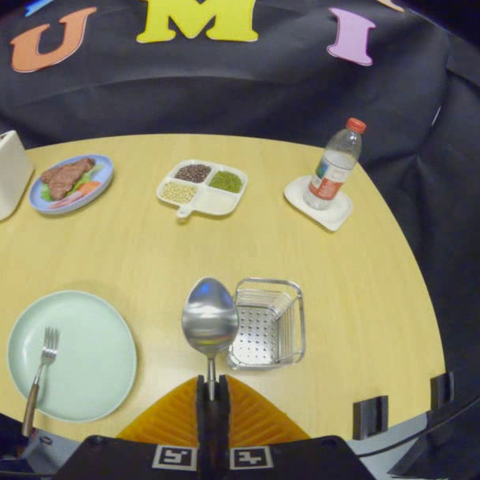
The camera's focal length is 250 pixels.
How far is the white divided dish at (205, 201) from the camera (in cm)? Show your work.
Real span ≈ 17.4 cm
Edge pixels: (156, 189), (245, 189)
Span in the image = 245 − 156 = 89 px
Distance = focal length × real span / span in the image = 250 × 17.4 / 89 = 48.9 cm
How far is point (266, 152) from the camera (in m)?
0.587
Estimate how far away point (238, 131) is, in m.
0.739
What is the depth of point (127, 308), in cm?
34.2
